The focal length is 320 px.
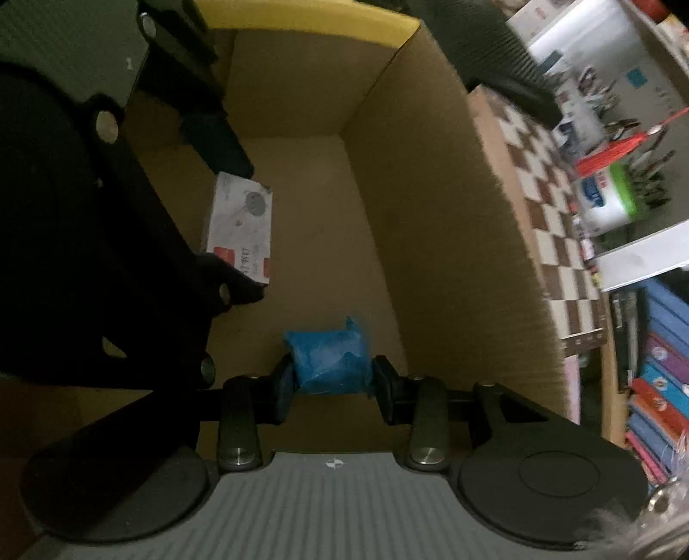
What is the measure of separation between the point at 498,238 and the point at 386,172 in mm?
88

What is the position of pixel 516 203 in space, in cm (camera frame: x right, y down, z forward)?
(15.9, -7.2, 23.8)

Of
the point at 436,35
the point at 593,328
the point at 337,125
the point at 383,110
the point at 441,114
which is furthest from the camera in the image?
the point at 436,35

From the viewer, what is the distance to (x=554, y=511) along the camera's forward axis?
3.4 centimetres

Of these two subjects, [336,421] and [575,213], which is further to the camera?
[575,213]

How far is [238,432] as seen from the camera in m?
0.06

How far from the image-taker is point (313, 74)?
157 mm

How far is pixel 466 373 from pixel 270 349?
0.10 meters

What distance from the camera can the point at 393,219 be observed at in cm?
18.7

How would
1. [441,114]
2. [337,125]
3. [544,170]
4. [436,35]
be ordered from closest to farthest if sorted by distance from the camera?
1. [441,114]
2. [337,125]
3. [544,170]
4. [436,35]

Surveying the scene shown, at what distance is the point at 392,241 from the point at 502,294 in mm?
84

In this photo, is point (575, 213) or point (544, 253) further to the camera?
point (575, 213)

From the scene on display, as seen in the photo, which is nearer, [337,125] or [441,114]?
[441,114]

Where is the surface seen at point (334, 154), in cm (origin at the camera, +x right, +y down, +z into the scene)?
(0.2, -9.7, 22.2)

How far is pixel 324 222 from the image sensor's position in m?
0.21

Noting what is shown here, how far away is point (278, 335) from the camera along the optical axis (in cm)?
17.8

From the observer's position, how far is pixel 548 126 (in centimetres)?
33.0

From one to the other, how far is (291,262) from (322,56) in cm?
12.3

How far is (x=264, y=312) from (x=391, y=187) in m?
0.10

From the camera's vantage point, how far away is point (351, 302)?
199 mm

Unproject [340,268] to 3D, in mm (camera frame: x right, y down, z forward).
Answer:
(5, -12, 202)

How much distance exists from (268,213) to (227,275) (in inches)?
2.09

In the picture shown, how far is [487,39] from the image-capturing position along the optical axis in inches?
12.40
